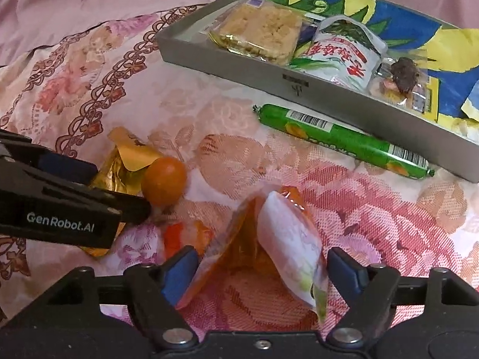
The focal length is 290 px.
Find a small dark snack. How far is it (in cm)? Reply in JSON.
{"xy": [406, 75], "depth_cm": 22.3}
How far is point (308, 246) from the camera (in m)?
0.113
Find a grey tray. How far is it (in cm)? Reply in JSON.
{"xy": [240, 71], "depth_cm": 24.5}
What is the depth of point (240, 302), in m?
0.150
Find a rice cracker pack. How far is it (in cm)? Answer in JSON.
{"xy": [260, 29], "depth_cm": 25.4}
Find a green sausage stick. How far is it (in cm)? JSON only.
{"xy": [341, 141], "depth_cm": 20.1}
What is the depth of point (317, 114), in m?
0.231
